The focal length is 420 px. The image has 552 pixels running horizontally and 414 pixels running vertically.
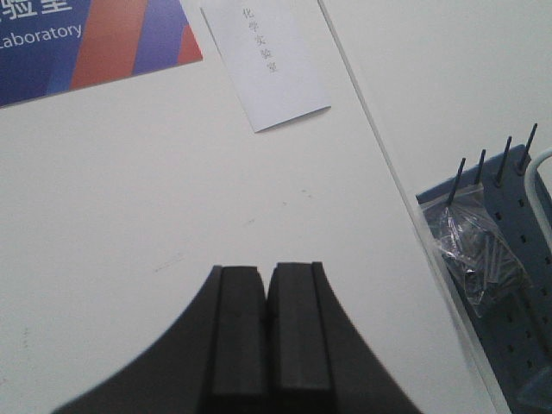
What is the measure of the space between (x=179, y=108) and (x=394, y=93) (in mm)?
546

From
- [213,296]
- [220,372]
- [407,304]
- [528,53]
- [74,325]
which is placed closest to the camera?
[220,372]

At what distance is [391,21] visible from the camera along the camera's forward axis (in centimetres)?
111.3

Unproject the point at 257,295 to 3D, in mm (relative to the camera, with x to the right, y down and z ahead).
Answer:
(-2, 24, 98)

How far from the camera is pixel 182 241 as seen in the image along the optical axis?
32.01 inches

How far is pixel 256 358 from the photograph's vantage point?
0.259 feet

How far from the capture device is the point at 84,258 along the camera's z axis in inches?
29.40

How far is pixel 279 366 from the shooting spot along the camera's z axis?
0.08 meters

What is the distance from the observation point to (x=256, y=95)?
3.049 ft

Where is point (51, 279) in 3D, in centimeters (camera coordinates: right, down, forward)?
(-35.8, 14.9, 72.2)

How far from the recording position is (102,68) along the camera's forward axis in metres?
0.82

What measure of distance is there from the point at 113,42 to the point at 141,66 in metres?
0.07

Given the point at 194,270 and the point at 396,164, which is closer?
the point at 194,270

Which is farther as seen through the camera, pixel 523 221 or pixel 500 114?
pixel 500 114

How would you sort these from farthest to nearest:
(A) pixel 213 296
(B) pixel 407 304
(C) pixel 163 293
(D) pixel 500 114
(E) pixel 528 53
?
1. (E) pixel 528 53
2. (D) pixel 500 114
3. (B) pixel 407 304
4. (C) pixel 163 293
5. (A) pixel 213 296

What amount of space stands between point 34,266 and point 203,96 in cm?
44.6

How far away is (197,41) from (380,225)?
0.58 metres

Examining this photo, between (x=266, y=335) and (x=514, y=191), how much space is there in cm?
122.2

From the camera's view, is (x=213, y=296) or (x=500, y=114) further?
(x=500, y=114)

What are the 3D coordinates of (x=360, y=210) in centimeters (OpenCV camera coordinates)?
(22.0, 4.6, 97.5)

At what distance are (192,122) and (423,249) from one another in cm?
61.3

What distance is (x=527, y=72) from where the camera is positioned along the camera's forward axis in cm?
127.3

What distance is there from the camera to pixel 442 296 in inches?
39.84
